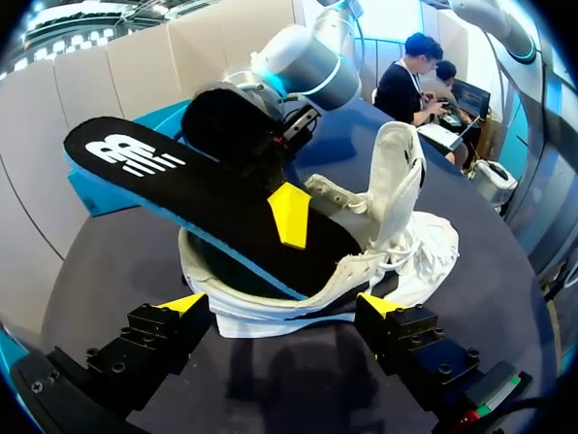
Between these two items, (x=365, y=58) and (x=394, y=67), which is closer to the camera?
(x=394, y=67)

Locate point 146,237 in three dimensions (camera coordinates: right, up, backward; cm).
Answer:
(-24.2, -3.5, -28.9)

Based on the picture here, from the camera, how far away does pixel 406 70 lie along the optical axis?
84.9cm

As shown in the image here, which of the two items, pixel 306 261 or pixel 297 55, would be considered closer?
pixel 306 261

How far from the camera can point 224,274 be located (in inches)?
5.48

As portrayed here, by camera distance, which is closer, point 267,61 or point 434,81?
point 267,61

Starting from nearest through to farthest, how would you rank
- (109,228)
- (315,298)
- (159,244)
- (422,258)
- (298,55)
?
(315,298), (422,258), (298,55), (159,244), (109,228)

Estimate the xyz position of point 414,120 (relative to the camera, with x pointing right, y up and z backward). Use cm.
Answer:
(78.7, 59.9, -100.4)

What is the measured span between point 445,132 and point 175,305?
153.3 cm

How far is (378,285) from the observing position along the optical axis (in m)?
0.147

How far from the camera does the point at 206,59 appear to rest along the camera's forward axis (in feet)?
5.623

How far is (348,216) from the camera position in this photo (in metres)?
0.166

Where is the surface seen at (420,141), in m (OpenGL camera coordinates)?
(0.391, 0.224, -0.488)

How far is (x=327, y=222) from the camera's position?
15.6 centimetres

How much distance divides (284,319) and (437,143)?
122.1 cm

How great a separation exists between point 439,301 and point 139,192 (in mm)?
288

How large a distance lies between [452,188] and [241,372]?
458 mm

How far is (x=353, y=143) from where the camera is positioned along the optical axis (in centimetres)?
46.5

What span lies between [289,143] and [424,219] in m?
0.156

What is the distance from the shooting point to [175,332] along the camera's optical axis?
65 mm

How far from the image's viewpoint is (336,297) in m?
0.127

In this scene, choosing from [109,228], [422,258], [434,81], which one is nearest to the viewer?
[422,258]

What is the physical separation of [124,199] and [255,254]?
1.367ft
